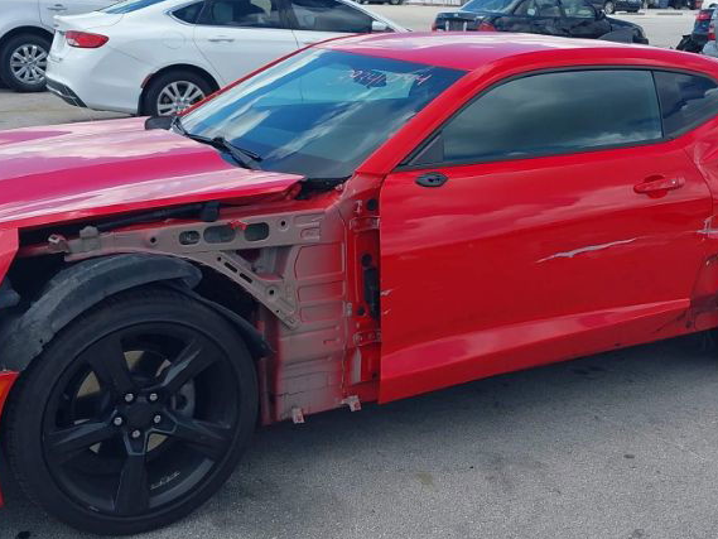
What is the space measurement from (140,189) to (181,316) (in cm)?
48

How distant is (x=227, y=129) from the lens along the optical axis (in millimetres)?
4346

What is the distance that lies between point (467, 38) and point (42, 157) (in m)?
1.94

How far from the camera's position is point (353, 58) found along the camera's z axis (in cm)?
448

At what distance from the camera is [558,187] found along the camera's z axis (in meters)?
3.87

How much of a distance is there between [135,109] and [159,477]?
6.94 m

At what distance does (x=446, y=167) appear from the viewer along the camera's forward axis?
3.70 metres

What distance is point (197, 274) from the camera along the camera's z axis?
3.25 metres

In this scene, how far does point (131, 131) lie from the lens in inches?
174

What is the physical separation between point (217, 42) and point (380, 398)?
7036mm

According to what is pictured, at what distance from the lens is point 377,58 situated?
4378 mm

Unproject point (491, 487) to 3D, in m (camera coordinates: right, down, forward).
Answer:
(0.46, 0.75, 3.66)

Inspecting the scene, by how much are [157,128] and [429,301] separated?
1666 millimetres

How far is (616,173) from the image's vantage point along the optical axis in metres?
4.02

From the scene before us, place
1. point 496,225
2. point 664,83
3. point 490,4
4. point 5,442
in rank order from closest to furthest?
point 5,442 < point 496,225 < point 664,83 < point 490,4

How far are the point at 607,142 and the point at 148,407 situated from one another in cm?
207

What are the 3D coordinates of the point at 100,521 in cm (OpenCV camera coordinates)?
(-79, 77, 323)

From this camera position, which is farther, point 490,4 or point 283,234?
point 490,4

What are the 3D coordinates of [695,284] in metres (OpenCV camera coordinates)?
(1.39, 0.06, 4.31)

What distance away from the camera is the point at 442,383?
12.4 feet

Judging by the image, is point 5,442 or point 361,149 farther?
point 361,149

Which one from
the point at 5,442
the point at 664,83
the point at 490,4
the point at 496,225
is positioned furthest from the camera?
the point at 490,4

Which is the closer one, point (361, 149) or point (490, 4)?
point (361, 149)
